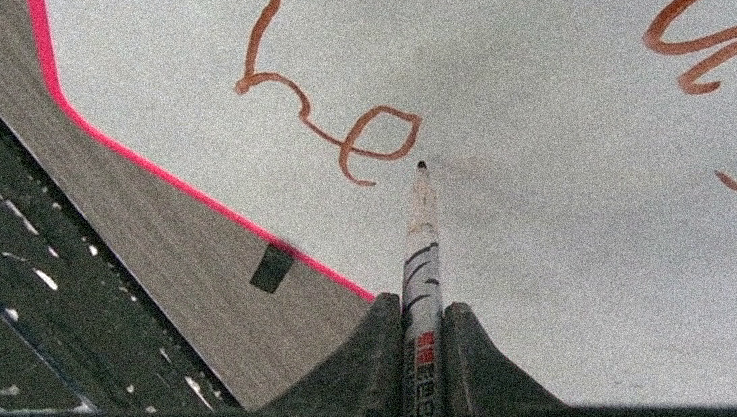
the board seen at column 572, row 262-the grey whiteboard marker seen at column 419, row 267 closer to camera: the grey whiteboard marker
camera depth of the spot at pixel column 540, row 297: 8.7 in
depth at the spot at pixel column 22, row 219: 12.1 in
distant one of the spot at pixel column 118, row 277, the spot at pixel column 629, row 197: the spot at pixel column 118, row 277
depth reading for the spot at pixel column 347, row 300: 12.5 in
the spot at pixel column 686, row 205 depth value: 6.0 in
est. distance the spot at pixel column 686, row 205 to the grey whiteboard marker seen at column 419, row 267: 3.0 in
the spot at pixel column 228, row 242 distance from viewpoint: 12.2 in
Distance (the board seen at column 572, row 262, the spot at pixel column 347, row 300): 5.9 in
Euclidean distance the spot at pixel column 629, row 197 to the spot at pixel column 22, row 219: 11.3 in
